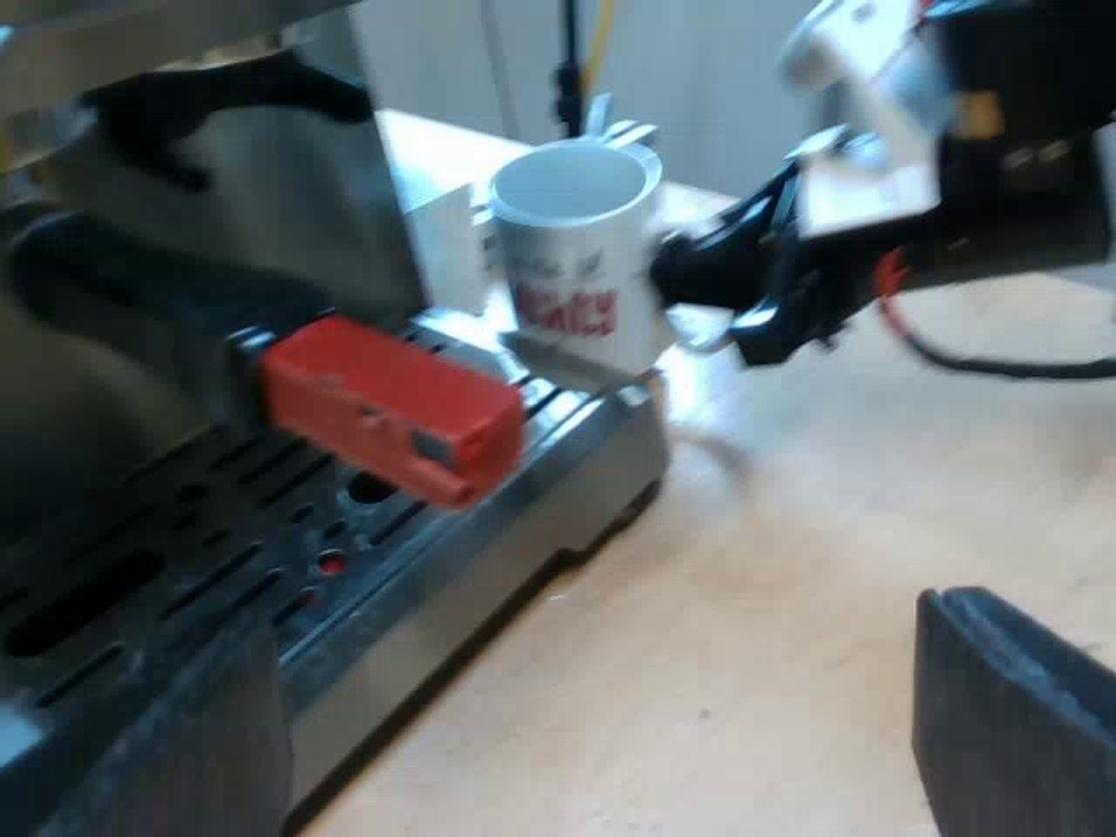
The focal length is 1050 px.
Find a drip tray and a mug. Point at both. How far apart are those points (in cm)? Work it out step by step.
Drip tray: at (436, 539), depth ~ 36.1 cm
Mug: at (574, 244), depth ~ 47.0 cm
Gap across the image ~ 13.0 cm
Depth gap = 47.0 - 36.1 = 10.9 cm
Distance = sqrt(gap across the image**2 + depth gap**2) = sqrt(13.0**2 + 10.9**2) = 17.0 cm
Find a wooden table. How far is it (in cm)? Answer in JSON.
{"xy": [783, 574], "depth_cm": 42.0}
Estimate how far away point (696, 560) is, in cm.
42.8
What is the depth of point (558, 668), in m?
0.383
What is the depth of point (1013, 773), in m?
0.095
